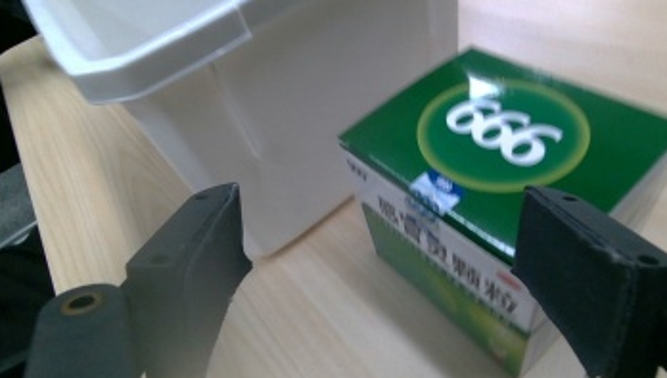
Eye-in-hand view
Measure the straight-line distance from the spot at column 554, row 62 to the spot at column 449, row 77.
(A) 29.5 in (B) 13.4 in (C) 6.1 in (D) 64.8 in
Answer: (C) 6.1 in
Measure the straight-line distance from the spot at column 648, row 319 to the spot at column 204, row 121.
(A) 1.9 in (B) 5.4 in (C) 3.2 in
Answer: (B) 5.4 in
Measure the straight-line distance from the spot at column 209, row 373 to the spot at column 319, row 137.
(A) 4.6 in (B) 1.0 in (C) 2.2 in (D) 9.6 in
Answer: (A) 4.6 in
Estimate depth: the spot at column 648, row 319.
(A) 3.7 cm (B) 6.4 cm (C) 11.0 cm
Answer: (B) 6.4 cm
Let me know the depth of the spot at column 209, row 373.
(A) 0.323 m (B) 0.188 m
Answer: (B) 0.188 m
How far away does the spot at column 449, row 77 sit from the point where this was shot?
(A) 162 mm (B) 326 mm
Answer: (A) 162 mm
